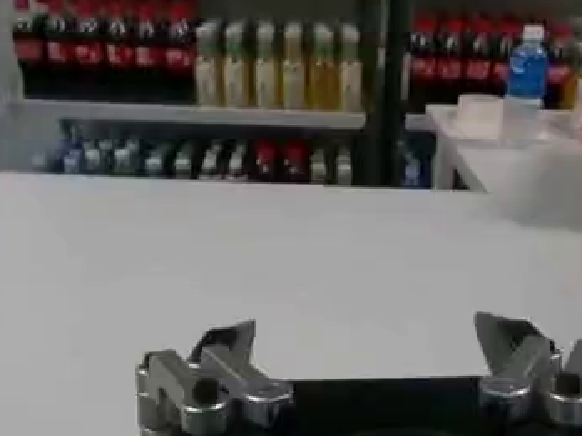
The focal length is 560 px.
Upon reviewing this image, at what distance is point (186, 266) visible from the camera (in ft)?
1.763

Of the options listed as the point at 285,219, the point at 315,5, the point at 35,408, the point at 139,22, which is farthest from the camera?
the point at 315,5

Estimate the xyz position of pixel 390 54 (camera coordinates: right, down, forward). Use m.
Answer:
(0.229, -0.374, 1.246)

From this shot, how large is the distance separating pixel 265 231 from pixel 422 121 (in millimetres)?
843

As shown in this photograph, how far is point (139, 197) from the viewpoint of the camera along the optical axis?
0.691m

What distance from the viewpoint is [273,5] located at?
1632mm

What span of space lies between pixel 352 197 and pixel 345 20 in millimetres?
1098

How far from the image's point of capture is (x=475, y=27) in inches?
53.92

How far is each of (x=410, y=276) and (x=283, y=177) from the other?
97.2 cm

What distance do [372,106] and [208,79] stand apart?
1.357 feet

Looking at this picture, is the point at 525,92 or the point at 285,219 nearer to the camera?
the point at 285,219

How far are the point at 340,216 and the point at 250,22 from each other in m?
0.972

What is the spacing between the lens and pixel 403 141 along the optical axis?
4.417 ft

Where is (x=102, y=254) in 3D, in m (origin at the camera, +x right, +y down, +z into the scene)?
(-0.179, 0.035, 0.559)

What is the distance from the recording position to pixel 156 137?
5.463 feet

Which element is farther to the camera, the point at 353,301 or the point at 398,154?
the point at 398,154

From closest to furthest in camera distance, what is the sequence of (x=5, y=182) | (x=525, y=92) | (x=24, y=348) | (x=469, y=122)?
1. (x=24, y=348)
2. (x=5, y=182)
3. (x=525, y=92)
4. (x=469, y=122)

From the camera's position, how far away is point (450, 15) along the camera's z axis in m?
1.373

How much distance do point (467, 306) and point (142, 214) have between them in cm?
37.3

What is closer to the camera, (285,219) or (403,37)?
(285,219)

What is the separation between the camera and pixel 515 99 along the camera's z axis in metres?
0.898

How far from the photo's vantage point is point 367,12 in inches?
54.71

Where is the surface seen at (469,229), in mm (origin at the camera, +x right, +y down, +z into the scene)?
(206, 13, 619)
